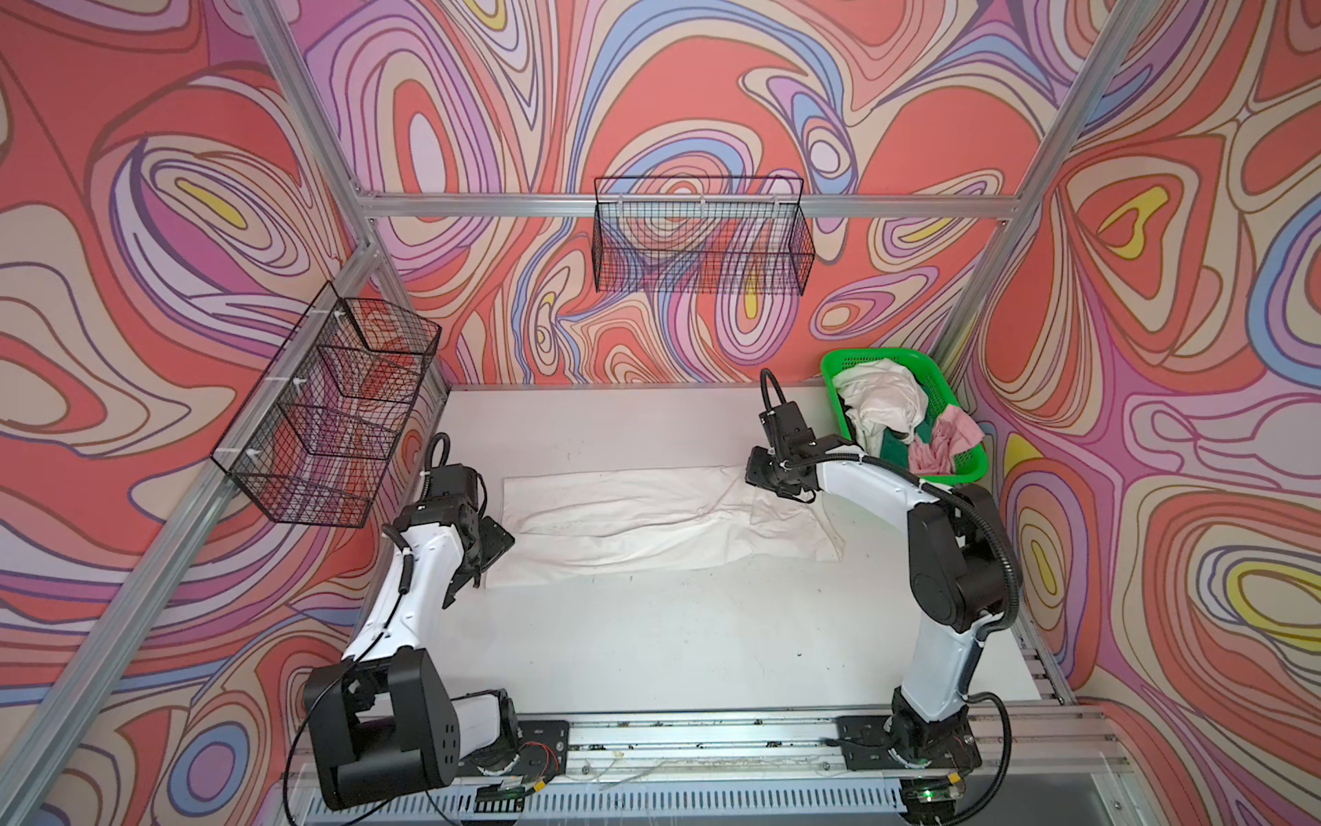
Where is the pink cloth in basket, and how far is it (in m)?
(953, 431), 1.038 m
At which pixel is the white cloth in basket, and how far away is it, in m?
(876, 396), 1.064 m
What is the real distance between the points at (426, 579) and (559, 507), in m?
0.507
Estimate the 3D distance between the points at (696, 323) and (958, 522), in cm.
73.9
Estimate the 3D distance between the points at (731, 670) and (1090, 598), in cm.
57.9
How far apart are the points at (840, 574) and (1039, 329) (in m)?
0.560
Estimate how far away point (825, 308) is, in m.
1.133
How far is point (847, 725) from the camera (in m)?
0.763
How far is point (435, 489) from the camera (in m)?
0.677
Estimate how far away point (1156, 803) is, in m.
0.697
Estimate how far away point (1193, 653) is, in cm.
63.8
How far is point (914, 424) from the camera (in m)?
1.035
